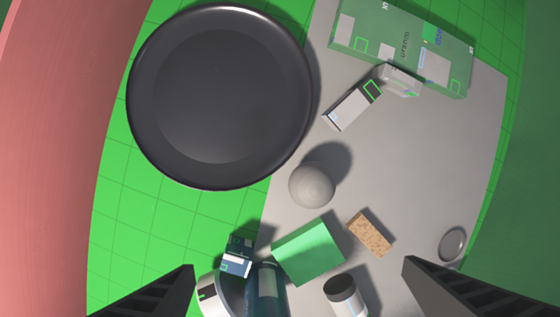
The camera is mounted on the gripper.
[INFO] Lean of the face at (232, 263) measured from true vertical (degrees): 90 deg
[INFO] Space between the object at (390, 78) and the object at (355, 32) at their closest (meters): 0.005 m
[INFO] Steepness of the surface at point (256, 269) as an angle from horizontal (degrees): 90 deg
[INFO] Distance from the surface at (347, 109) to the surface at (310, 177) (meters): 0.088 m
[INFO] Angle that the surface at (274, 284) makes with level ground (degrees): 90 deg
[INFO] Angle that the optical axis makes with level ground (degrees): 82 deg
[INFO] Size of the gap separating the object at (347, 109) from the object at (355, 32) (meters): 0.029 m
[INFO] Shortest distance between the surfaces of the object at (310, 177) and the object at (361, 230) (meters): 0.055 m
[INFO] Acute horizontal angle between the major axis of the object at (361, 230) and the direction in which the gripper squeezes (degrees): 46 deg
